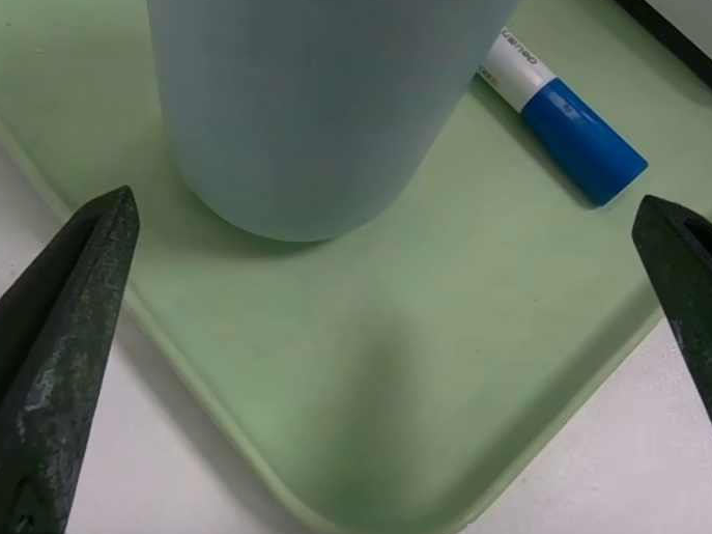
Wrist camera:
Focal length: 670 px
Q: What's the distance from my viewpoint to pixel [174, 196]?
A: 0.180 metres.
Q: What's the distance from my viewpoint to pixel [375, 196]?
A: 0.157 metres.
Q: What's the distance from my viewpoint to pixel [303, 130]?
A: 0.122 metres.
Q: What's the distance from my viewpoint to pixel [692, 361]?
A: 0.108 metres.
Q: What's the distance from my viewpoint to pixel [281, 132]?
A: 0.124 metres.
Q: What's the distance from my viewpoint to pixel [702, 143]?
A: 0.221 metres.
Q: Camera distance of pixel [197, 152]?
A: 0.147 metres.
